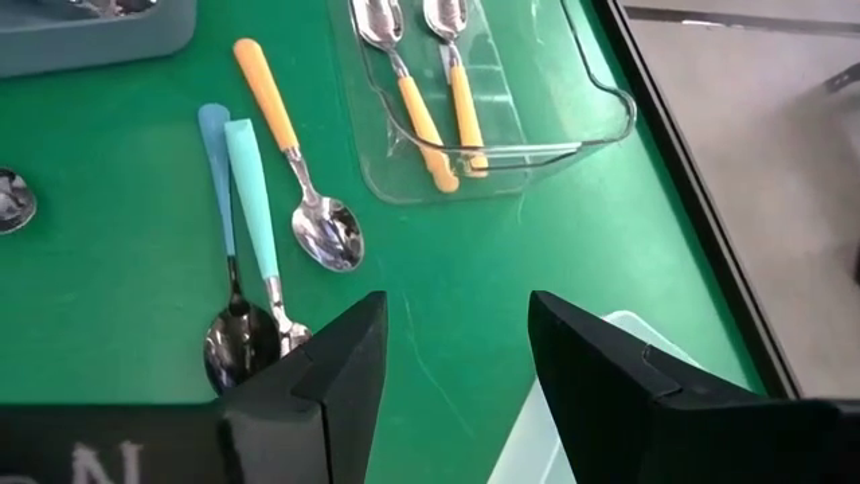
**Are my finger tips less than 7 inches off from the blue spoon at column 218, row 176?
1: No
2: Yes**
1

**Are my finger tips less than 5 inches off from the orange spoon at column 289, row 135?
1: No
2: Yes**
1

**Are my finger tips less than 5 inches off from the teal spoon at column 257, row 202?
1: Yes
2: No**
2

